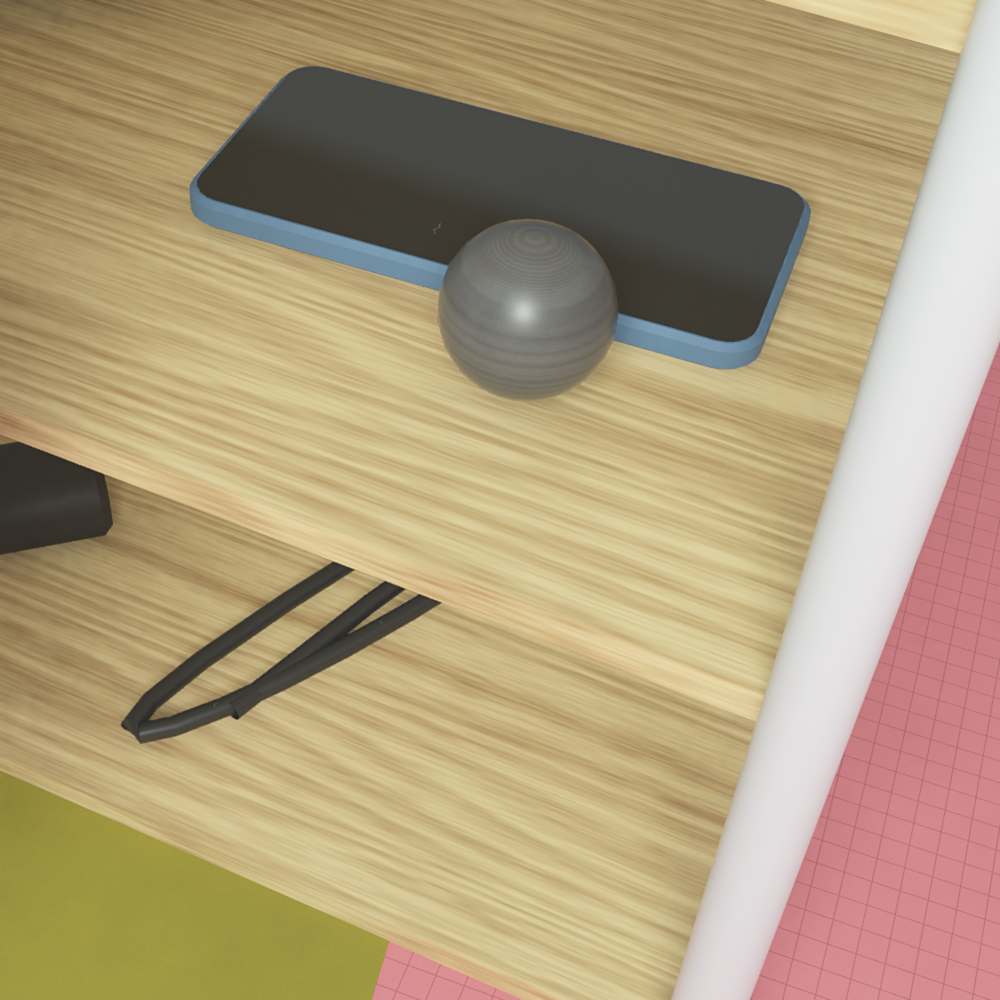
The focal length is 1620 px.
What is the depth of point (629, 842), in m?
0.458
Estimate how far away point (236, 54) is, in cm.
45.8
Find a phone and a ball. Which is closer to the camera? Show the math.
Phone: pixel (489, 167), depth: about 41.3 cm
Ball: pixel (527, 310), depth: about 33.6 cm
Compare the depths: 33.6 < 41.3
Closer to the camera: ball
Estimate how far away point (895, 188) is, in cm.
43.4
